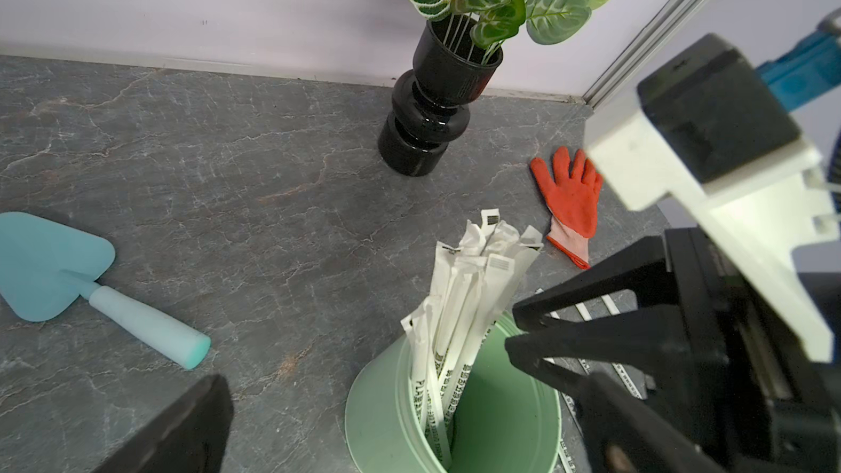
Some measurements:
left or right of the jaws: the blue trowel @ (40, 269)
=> left
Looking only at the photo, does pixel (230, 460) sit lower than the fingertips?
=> yes
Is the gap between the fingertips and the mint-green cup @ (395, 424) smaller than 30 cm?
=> yes
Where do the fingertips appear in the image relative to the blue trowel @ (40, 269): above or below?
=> below
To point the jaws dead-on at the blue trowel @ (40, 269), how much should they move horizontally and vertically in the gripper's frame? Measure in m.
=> 0.29 m left, 0.10 m down
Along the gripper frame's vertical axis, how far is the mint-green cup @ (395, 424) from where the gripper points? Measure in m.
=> 0.12 m down
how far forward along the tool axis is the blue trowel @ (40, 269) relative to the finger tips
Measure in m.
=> 0.17 m
